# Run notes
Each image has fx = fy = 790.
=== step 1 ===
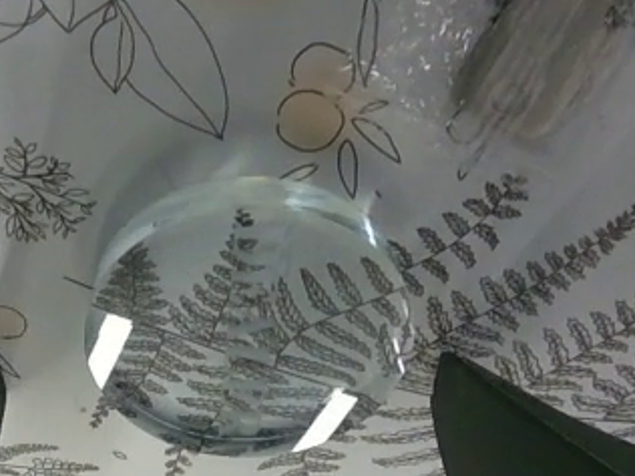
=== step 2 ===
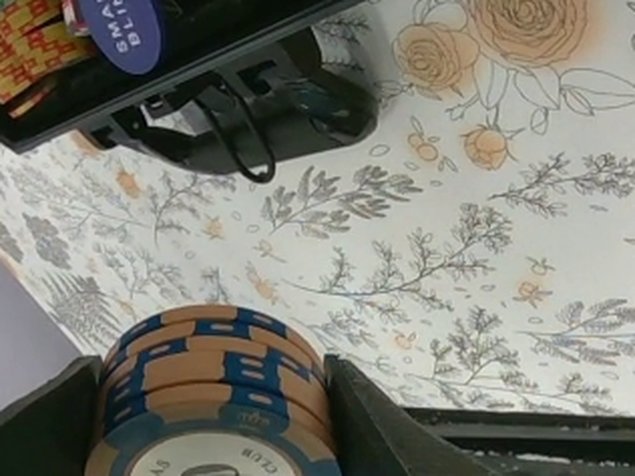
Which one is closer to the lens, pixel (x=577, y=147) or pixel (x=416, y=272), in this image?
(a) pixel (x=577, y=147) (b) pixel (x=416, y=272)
(a)
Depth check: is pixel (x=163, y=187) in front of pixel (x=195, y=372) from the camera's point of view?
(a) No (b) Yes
(a)
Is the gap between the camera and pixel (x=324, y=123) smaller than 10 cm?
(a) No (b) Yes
(a)
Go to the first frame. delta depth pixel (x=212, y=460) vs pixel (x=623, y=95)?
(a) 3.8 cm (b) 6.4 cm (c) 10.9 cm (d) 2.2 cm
(a)
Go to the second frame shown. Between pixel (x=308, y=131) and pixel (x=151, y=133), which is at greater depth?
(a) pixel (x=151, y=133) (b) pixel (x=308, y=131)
(a)
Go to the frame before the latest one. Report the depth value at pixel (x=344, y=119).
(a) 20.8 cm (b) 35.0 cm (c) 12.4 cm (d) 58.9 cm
(c)
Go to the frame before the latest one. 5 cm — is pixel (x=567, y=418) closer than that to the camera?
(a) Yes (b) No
(b)
